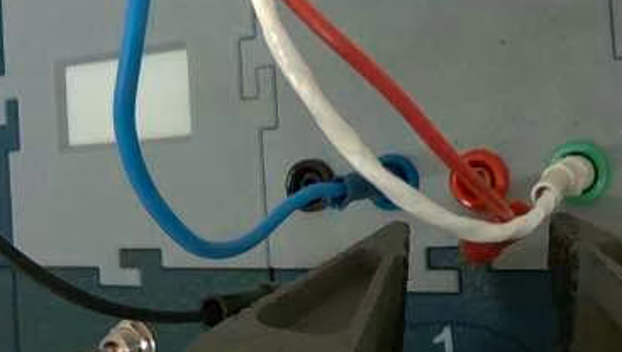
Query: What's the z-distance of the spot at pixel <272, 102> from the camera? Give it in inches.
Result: 7.6
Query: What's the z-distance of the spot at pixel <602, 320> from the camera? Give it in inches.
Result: 4.2
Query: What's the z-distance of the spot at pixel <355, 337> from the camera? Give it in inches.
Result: 3.4
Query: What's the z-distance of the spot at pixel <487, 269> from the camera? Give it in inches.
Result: 6.4
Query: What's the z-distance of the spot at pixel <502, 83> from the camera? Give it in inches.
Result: 6.2
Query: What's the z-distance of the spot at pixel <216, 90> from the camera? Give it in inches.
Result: 8.0
